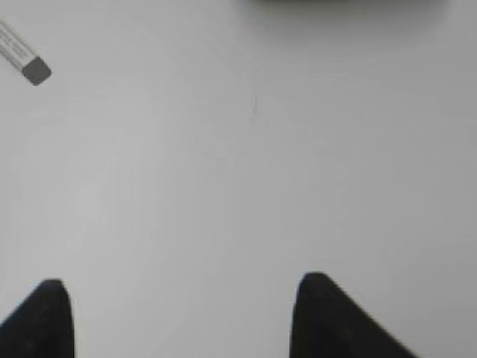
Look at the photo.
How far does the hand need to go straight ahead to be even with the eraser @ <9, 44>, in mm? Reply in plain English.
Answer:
In the pointing direction, the distance still to close between the jaws and the eraser @ <9, 44> is 322 mm.
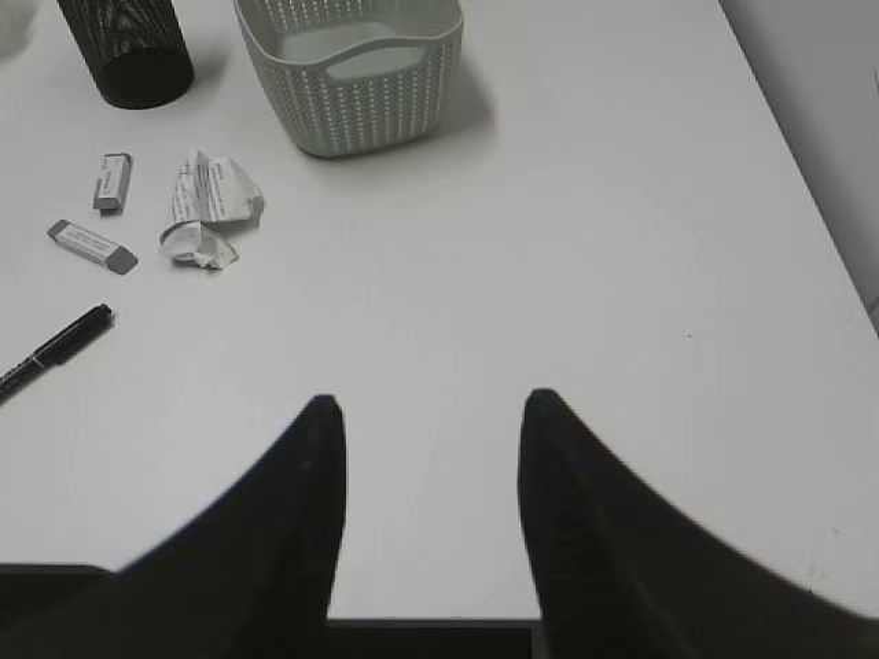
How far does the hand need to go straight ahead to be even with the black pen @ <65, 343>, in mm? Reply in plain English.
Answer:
In the pointing direction, the distance still to close between the jaws and the black pen @ <65, 343> is 259 mm.
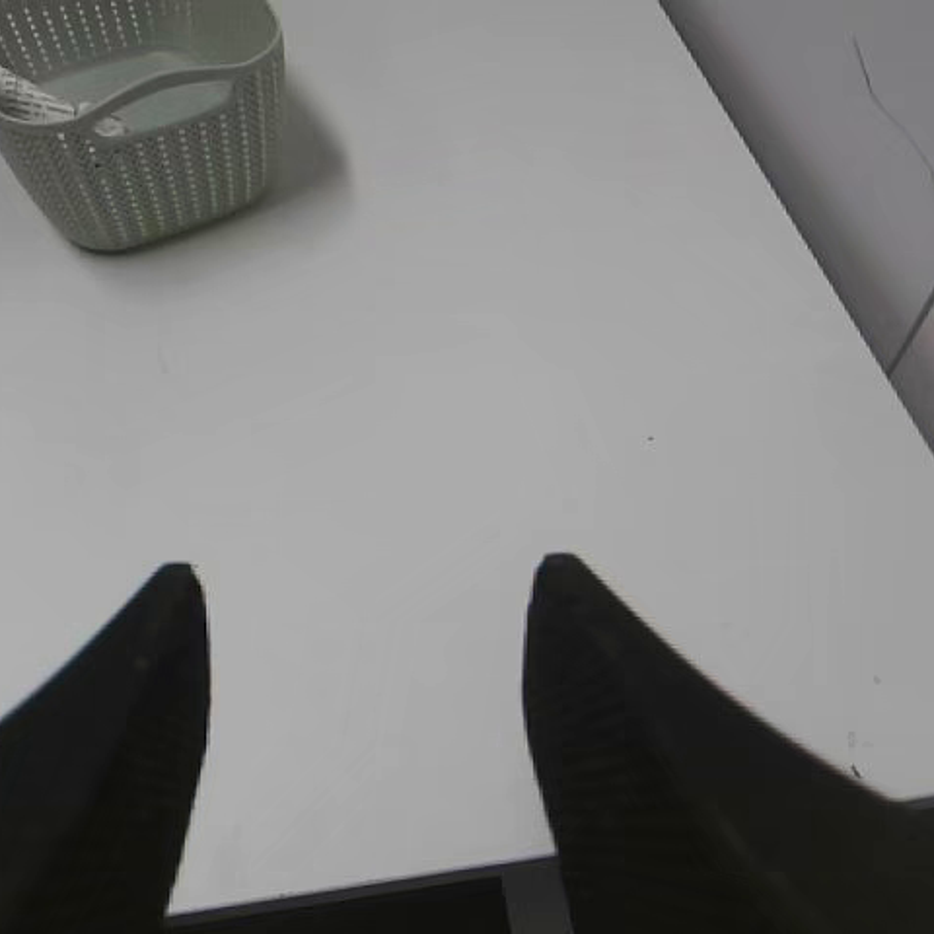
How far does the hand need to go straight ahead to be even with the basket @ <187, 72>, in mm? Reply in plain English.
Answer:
In the pointing direction, the distance still to close between the jaws and the basket @ <187, 72> is 368 mm.
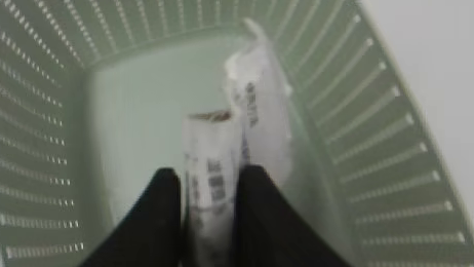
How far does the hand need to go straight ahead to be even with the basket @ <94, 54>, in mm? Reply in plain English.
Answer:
In the pointing direction, the distance still to close between the jaws and the basket @ <94, 54> is 145 mm.
